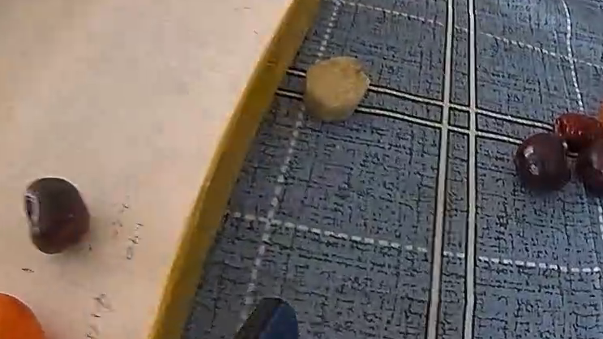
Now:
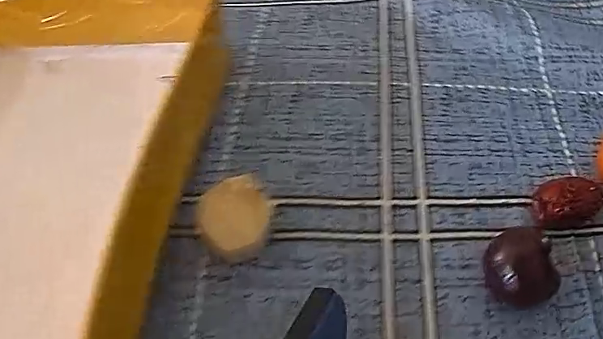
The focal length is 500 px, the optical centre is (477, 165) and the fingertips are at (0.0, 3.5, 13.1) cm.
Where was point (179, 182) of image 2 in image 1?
[290, 58]
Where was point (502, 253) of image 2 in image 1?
[531, 149]
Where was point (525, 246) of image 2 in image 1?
[547, 149]
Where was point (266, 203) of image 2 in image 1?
[364, 80]
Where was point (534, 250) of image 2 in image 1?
[553, 154]
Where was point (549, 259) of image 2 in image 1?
[564, 162]
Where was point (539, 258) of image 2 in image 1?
[556, 161]
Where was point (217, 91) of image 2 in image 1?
[319, 1]
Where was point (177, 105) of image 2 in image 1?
[299, 4]
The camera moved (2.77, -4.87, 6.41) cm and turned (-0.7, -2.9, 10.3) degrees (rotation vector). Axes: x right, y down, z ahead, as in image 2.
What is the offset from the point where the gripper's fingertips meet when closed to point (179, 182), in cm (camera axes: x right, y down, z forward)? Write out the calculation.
Match in image 1: (290, 58)
Lens distortion: too large to triangulate
Estimated depth ≈ 17.2 cm
Right of the camera ≈ -11.8 cm
Down from the camera ≈ 0.7 cm
Offset = (right, down, depth) - fingertips = (-11.8, 0.7, 17.2) - (0.0, 3.5, 13.1) = (-11.8, -2.8, 4.1) cm
Between the fingers? no
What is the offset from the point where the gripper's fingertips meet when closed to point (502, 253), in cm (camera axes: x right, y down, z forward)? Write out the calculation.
Match in image 1: (531, 149)
Lens distortion: small
Corrected for the turn = (531, 149) rotated by (0.7, 2.9, -10.3) degrees = (552, 131)
Parallax in y = 131 - 253 = -122 px
Pixels from centre = 131 - 165 = -34 px
Depth = (focal length × move down - pixels from centre × move ahead) / parallax = (500 × (-4.87) - (-34) × 6.41) / (-122) = (-2435 - (-217.94)) / (-122) = -2217.06 / (-122) = 18.2 cm
Right of the camera = (x - centre x) × depth / focal length = (502 - 477) × 18.2 / 500 = 0.9 cm
Down from the camera = (y - centre y) × depth / focal length = (253 - 165) × 18.2 / 500 = 3.2 cm
Offset = (right, down, depth) - fingertips = (0.9, 3.2, 18.2) - (0.0, 3.5, 13.1) = (0.9, -0.3, 5.1) cm
Between the fingers? no
